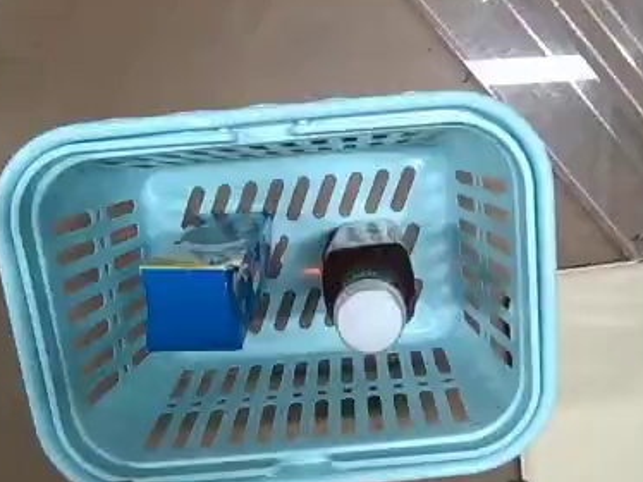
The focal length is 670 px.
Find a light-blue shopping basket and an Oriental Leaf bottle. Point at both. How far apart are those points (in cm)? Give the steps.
Light-blue shopping basket: at (272, 123), depth ~ 37.4 cm
Oriental Leaf bottle: at (370, 291), depth ~ 36.8 cm
Gap across the image ~ 11.0 cm
Depth gap = 37.4 - 36.8 = 0.6 cm
Straight-line distance = sqrt(gap across the image**2 + depth gap**2) = sqrt(11.0**2 + 0.6**2) = 11.0 cm
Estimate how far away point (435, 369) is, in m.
0.527
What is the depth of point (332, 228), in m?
0.562
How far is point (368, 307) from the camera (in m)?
0.369
